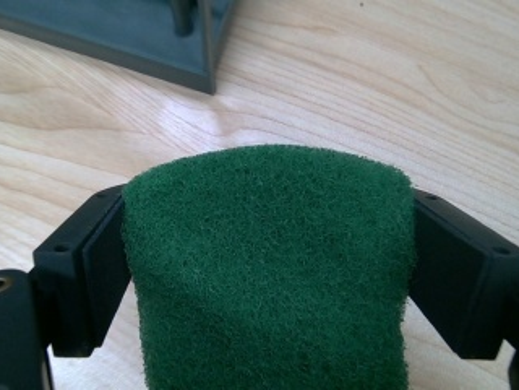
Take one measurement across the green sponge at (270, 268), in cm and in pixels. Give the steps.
Real size ≈ 6.6 cm
Opposite edges: (130, 268), (411, 268)
Apparent size = 411 − 130 = 281 px
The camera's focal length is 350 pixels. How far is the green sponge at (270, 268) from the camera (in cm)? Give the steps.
Depth = focal length × real size / apparent size = 350 × 6.6 / 281 = 8.2 cm
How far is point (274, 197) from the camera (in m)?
0.08
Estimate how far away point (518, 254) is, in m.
0.07
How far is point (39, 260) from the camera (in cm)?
6.6
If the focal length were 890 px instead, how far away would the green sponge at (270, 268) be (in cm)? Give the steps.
Depth = focal length × real size / apparent size = 890 × 6.6 / 281 = 20.9 cm
